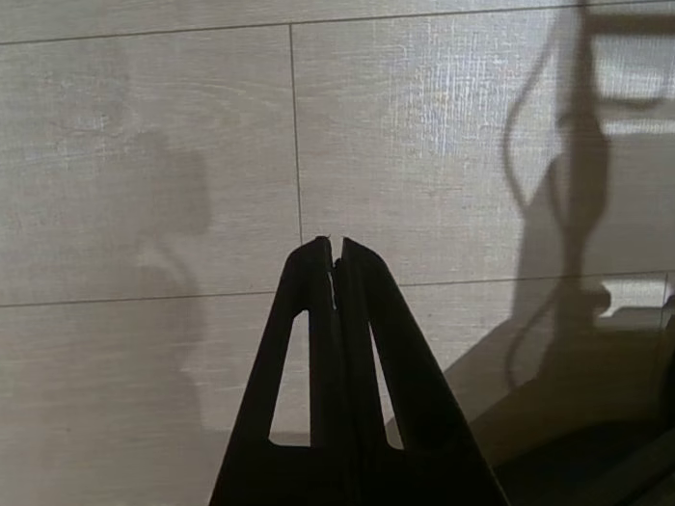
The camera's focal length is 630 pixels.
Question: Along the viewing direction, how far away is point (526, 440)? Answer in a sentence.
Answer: The distance between the lens and point (526, 440) is 539 mm.

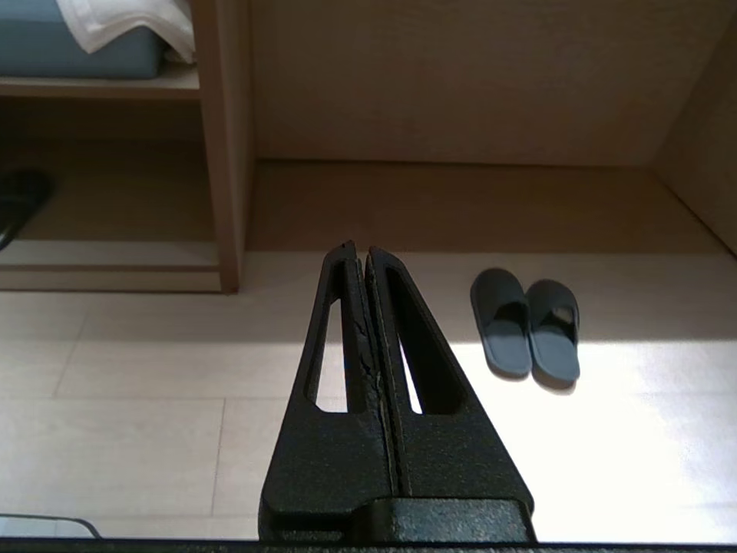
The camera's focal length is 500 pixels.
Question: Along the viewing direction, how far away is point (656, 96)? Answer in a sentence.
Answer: The distance between the lens and point (656, 96) is 1375 mm.

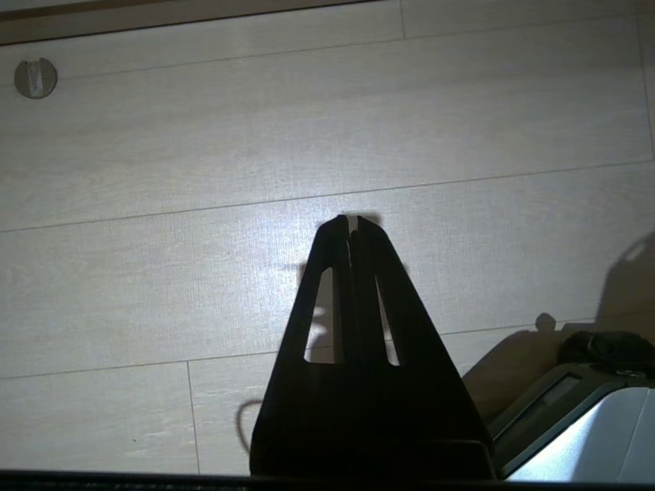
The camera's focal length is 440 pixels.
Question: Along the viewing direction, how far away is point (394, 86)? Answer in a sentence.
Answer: The distance between the lens and point (394, 86) is 591 mm.

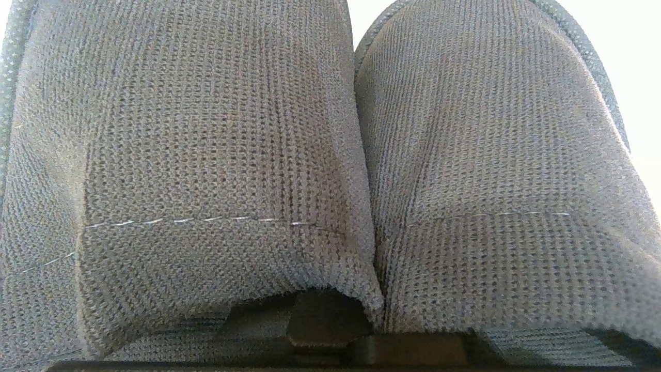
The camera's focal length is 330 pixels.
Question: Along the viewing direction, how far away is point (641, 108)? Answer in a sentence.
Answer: The distance between the lens and point (641, 108) is 472 mm.

